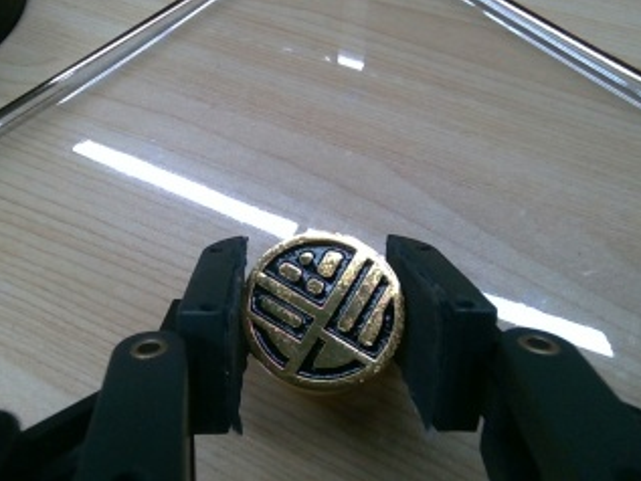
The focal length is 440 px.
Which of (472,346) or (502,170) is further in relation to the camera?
(502,170)

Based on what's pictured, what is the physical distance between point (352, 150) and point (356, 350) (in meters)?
0.075

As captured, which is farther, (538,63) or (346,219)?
(538,63)

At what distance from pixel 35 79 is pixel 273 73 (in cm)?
8.9

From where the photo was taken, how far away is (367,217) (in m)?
0.131

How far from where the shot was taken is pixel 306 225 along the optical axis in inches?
5.08

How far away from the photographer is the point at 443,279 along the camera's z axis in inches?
3.20

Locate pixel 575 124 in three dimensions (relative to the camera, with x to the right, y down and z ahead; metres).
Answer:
(0.079, -0.036, 0.145)

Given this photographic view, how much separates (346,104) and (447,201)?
4.7cm

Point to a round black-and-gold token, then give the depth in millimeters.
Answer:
(322, 318), 85 millimeters

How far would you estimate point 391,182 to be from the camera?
5.34 inches

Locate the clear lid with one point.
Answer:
[458,140]

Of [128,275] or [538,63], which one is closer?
[128,275]

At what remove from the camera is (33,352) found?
113mm

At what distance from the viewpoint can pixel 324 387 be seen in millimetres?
82

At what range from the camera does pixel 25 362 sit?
0.111 m

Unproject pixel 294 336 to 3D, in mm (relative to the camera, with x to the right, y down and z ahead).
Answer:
(-5, 18, 84)

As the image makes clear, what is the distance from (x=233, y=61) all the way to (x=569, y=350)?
0.136 metres

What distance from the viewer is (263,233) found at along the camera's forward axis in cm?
12.8
